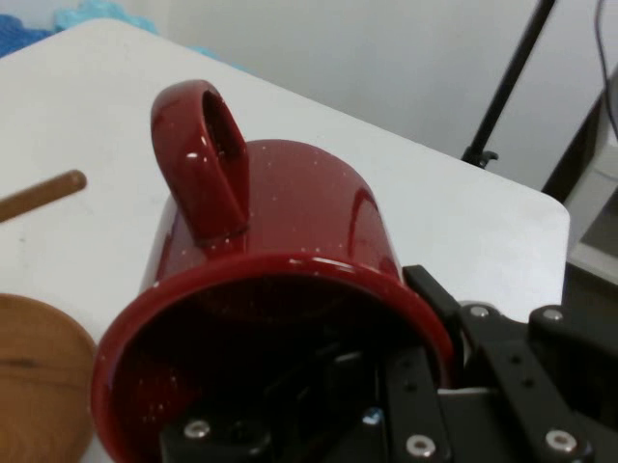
* **farther of the spot at pixel <65, 304> and the spot at pixel <222, 195>:** spot at pixel <65, 304>
* **estimated 3D distance, the spot at pixel <136, 274> to the spot at pixel <490, 179> (centimetres):** 38.8
* **depth reading for the spot at pixel <136, 274> (centimetres):** 42.8
* **camera range to the spot at pixel <79, 423> (centimetres):** 32.3
